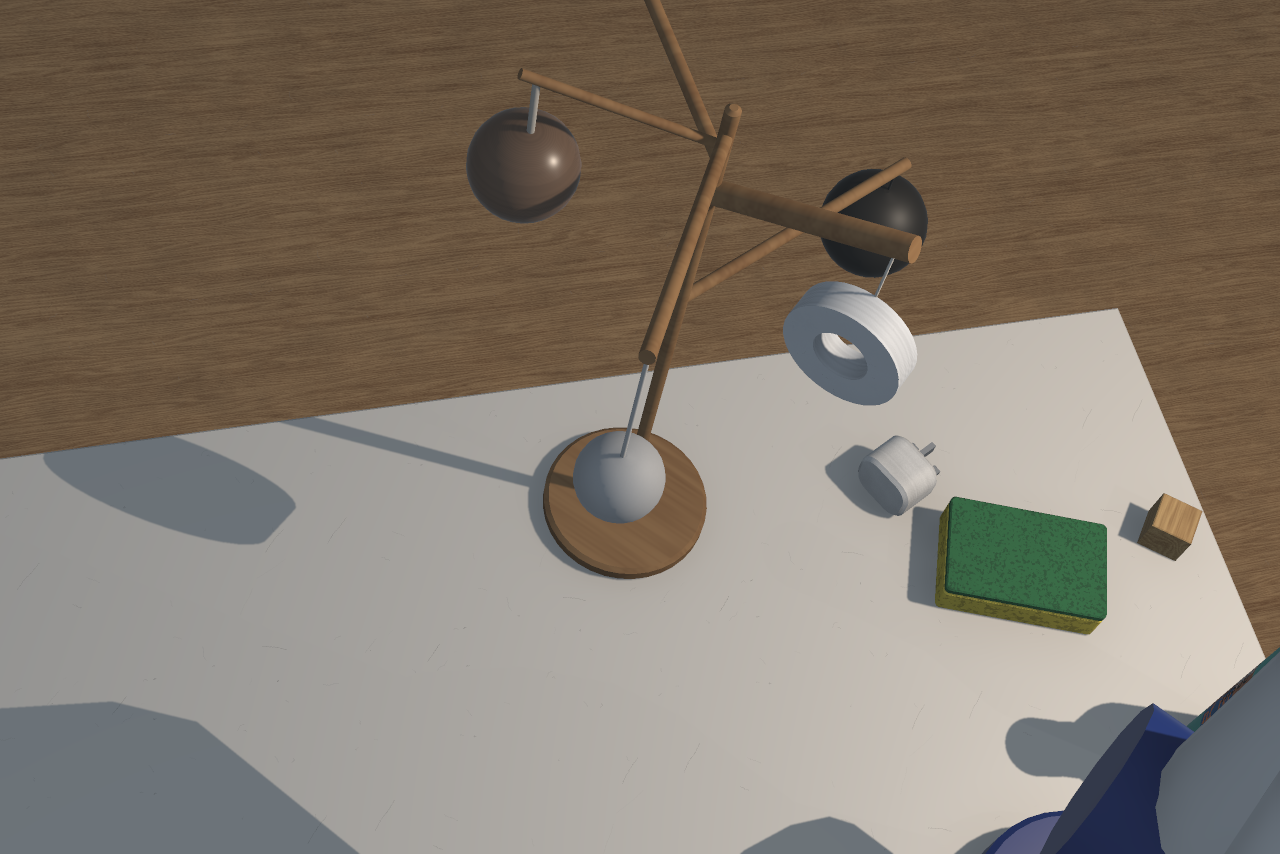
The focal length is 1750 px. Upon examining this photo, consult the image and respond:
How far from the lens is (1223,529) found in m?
2.296

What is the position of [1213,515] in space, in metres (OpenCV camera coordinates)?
(0.755, 0.117, 2.305)

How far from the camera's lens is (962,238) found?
8.122 feet

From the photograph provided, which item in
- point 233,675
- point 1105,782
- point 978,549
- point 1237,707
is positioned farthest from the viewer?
point 978,549

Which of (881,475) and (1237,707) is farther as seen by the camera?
(881,475)

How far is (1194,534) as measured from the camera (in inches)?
47.58

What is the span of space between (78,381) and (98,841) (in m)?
1.241

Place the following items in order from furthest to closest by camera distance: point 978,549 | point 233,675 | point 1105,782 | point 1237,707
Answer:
point 978,549, point 233,675, point 1105,782, point 1237,707

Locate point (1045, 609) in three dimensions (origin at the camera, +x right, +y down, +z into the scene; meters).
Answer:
(0.270, 0.122, 1.166)

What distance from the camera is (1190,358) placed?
2.425 m

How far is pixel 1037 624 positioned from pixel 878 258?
296 millimetres

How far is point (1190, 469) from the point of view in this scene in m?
2.336

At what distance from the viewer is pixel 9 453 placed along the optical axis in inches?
83.49

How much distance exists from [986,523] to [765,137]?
141.5cm

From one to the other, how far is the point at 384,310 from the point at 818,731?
129.1 centimetres

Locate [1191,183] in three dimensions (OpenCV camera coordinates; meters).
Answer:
(0.813, -0.359, 2.582)

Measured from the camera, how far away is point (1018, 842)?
107.6cm

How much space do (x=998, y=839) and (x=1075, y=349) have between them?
40.1cm

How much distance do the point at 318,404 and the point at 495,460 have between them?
3.475ft

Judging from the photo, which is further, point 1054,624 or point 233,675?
point 1054,624

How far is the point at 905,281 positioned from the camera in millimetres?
2425

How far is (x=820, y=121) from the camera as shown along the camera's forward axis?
100.24 inches
